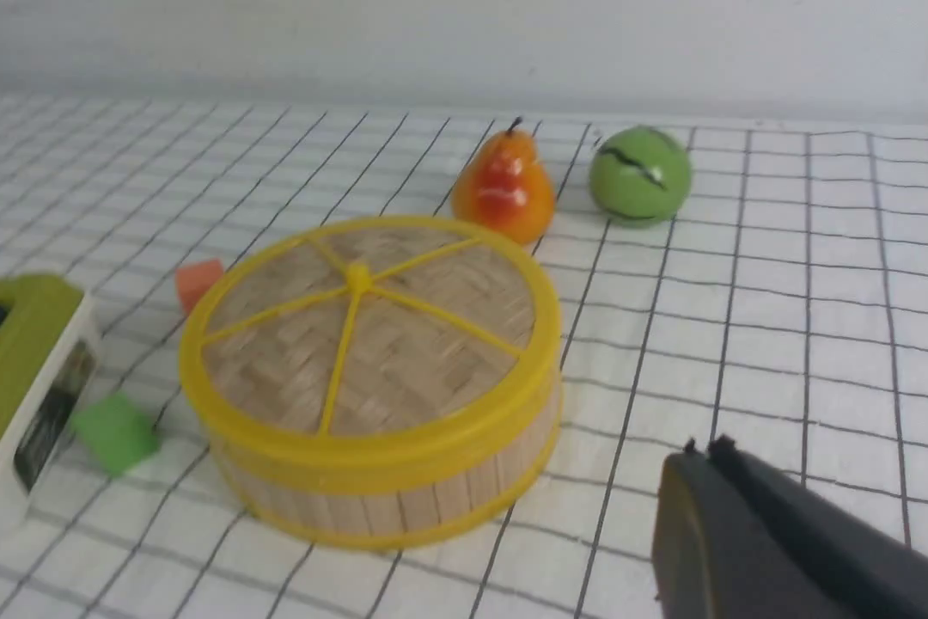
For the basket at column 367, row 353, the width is 20.3 cm.
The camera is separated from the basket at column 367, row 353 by 42.8 cm.
